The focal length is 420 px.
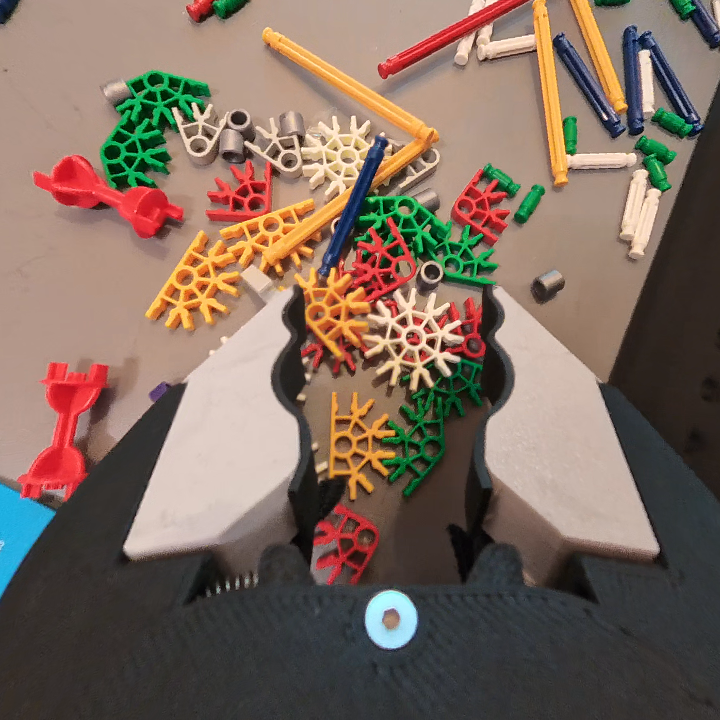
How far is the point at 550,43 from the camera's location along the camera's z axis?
16.9 cm

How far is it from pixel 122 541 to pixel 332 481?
9.1 centimetres

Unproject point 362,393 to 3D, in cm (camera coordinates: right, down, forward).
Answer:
(0.2, 1.2, 16.1)

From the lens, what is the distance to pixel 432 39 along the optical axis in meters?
0.17

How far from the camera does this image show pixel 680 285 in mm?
155

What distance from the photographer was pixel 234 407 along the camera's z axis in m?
0.09

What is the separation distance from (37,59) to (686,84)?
28.9cm

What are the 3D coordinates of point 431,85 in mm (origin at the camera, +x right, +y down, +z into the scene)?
(33, -124, 176)

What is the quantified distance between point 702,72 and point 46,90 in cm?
29.6

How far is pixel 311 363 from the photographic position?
0.527ft

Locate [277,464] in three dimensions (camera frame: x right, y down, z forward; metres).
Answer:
(-0.014, 0.018, 0.075)

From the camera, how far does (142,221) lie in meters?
0.15

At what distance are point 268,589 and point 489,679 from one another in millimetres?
27

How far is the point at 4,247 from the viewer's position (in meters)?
0.16

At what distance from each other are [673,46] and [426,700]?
278mm

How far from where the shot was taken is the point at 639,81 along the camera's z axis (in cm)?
17.3

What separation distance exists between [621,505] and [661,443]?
0.061 ft

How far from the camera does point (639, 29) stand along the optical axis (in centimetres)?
18.3
